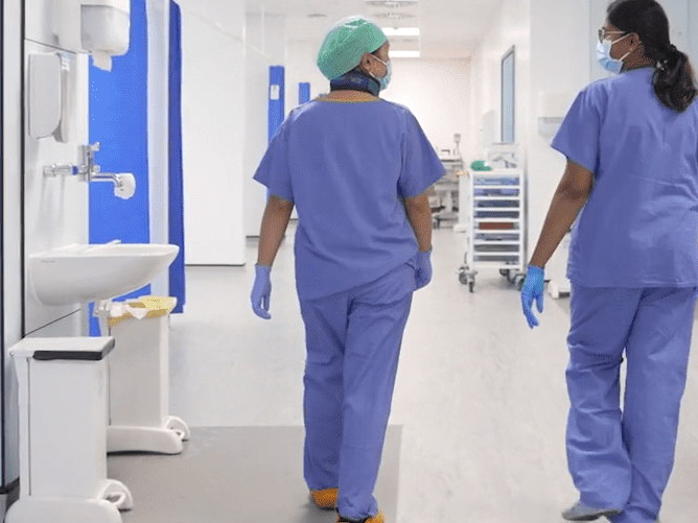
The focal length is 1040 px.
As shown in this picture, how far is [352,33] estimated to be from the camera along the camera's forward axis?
9.68ft

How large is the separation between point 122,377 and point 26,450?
2.77 feet

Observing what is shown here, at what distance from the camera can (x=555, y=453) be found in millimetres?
3713

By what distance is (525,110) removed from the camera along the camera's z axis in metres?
8.30

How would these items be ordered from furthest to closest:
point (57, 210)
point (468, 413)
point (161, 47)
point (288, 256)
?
point (288, 256) → point (161, 47) → point (468, 413) → point (57, 210)

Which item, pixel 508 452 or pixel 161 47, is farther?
pixel 161 47

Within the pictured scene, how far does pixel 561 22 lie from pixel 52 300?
5.61m

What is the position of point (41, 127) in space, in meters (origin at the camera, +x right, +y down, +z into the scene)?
(-0.90, -0.40, 3.18)

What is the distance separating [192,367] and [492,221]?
3444 millimetres

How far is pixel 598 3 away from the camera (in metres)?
7.77

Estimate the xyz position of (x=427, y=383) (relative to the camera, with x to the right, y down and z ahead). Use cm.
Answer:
(38, 56, 486)

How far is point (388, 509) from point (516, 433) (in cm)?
95

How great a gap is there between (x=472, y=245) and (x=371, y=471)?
5.31 meters

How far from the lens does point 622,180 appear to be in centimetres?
282

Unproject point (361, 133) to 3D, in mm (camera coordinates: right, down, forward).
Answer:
(39, -354, 2866)

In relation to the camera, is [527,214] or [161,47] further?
[527,214]

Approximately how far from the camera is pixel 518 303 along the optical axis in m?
7.46

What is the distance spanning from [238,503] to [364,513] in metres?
0.52

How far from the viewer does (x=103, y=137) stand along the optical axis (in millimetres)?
5160

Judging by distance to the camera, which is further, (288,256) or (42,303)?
(288,256)

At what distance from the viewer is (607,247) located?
2825mm

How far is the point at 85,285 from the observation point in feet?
10.6

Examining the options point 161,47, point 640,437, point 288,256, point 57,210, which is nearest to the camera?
point 640,437
